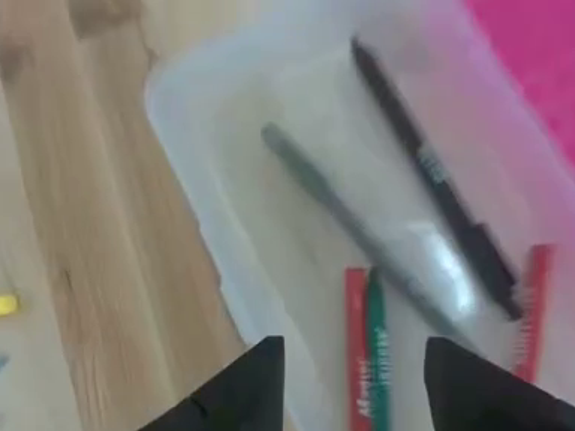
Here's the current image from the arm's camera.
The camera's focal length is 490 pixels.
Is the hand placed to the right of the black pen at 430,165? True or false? false
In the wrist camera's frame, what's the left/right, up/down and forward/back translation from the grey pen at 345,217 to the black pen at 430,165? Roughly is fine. right 4 centimeters, then up 2 centimeters, then back 1 centimeter
